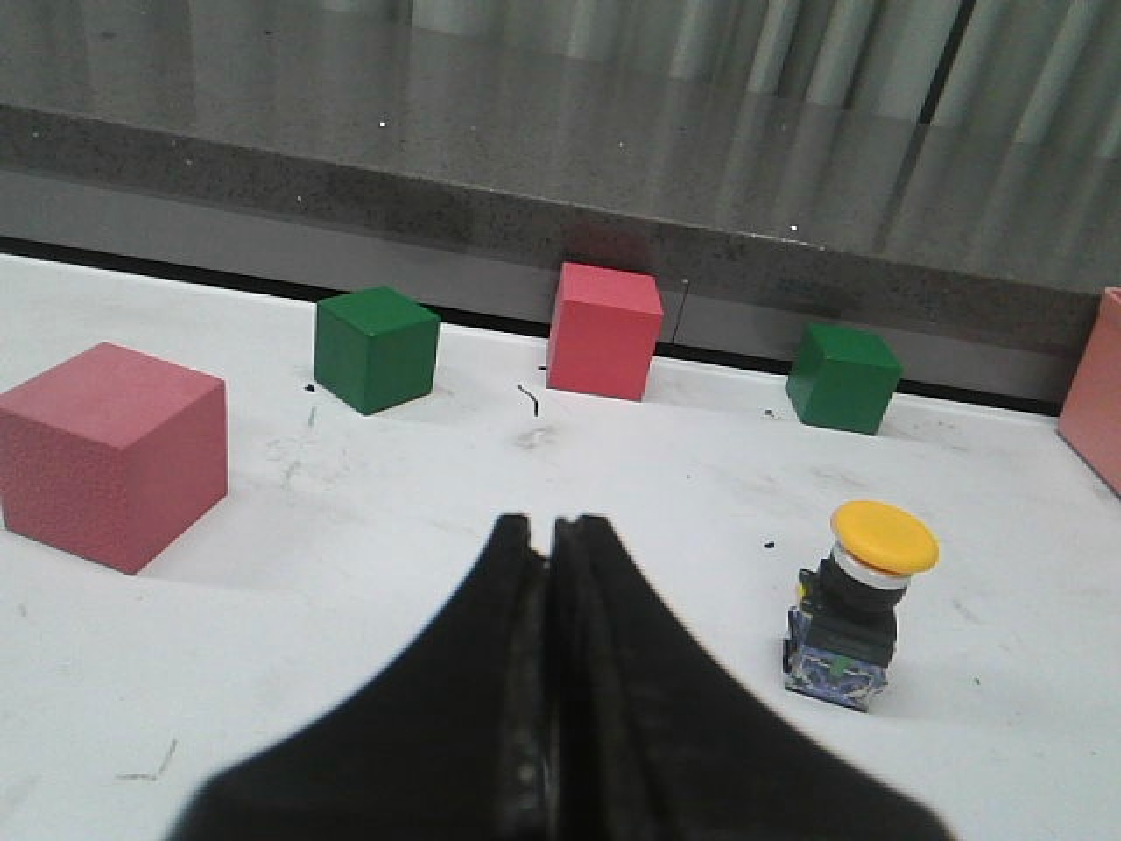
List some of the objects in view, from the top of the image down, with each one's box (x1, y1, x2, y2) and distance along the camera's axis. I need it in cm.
1. red block: [548, 263, 664, 401]; 49.9 cm
2. green block: [314, 287, 440, 415]; 44.2 cm
3. green block: [786, 324, 902, 435]; 52.0 cm
4. red block: [0, 343, 228, 573]; 30.6 cm

